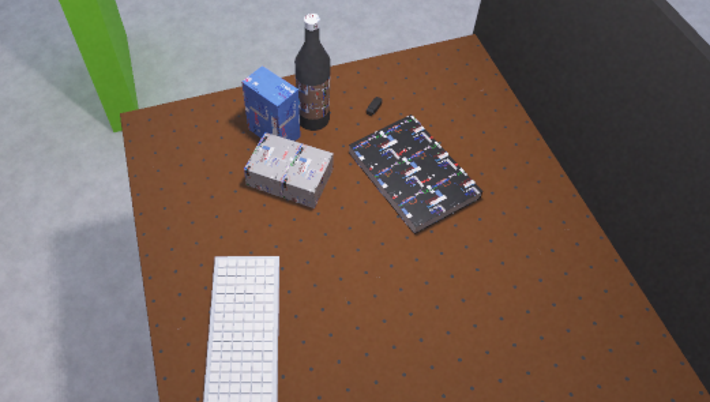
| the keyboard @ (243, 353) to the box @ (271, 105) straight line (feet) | 1.7 |
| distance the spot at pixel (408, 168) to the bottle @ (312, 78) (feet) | 0.9 |
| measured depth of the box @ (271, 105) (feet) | 4.3 |
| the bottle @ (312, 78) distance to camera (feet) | 4.4 |
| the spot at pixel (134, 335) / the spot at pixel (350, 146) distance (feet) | 3.6 |
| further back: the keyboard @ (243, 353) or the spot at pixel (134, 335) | spot at pixel (134, 335) |
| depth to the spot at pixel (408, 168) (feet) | 4.6 |
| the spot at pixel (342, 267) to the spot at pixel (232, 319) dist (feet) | 0.8 |
